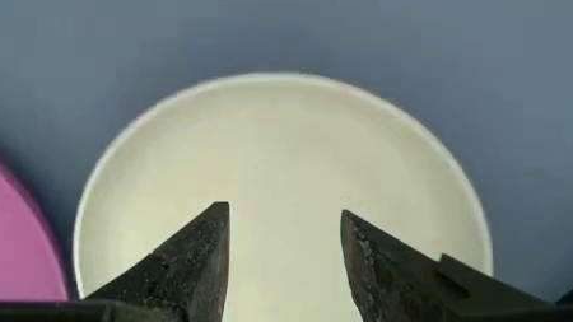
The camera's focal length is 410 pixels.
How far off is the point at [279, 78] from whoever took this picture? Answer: 17.5 cm.
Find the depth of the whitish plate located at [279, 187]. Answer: 21.5 cm.
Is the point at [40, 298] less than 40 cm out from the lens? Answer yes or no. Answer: Yes.
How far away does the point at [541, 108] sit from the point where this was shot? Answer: 20.6 cm.
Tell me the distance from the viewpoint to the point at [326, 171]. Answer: 21.0 cm.
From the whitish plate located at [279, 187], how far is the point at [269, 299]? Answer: 6.7 cm.
